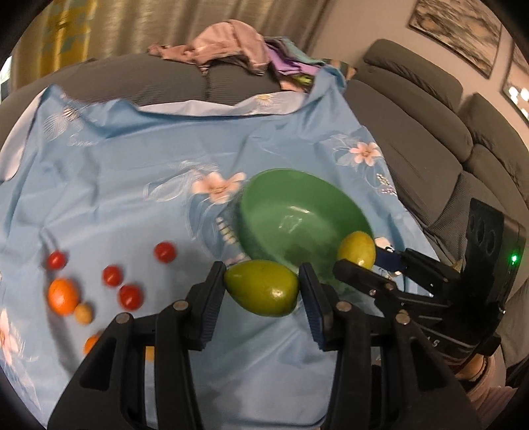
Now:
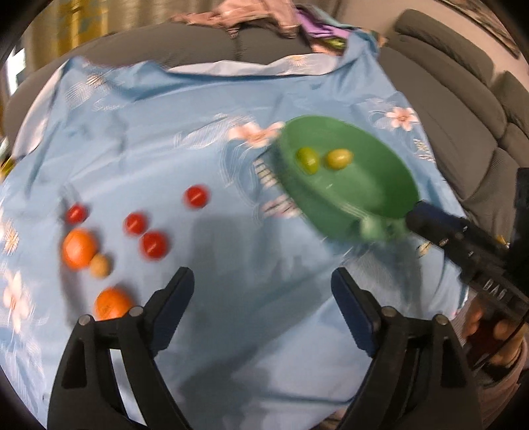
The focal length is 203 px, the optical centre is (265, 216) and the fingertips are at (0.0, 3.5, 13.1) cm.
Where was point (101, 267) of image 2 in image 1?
[85, 315]
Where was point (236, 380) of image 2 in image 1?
[215, 405]
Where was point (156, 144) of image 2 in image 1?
[127, 195]
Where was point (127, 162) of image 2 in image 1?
[100, 212]
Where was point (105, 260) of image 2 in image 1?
[88, 308]
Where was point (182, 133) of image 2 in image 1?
[150, 185]
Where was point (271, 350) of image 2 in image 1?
[240, 383]
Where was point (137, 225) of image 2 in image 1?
[113, 278]
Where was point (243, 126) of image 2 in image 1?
[207, 176]
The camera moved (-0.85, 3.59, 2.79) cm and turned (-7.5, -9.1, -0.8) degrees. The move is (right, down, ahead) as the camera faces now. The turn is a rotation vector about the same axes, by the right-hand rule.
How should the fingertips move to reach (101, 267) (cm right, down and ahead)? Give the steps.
Same point in image 1: (85, 315)
Lens distortion: too large to triangulate
Depth by eye: about 15.3 cm
Right of the camera: about -16.8 cm
Down from the camera: about 5.3 cm
From the fingertips = (right, down, depth) - fingertips = (-16.8, 5.3, 15.3) - (0.0, 3.5, 13.1) = (-16.8, 1.8, 2.2) cm
Between the fingers? no
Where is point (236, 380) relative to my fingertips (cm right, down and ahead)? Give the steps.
Same point in image 1: (215, 405)
Lens distortion: too large to triangulate
Depth by eye: about 13.0 cm
Right of the camera: about -2.4 cm
Down from the camera: about 14.1 cm
From the fingertips = (right, down, depth) - fingertips = (-2.4, 14.1, 13.0) - (0.0, 3.5, 13.1) = (-2.4, 10.6, -0.1) cm
Between the fingers? no
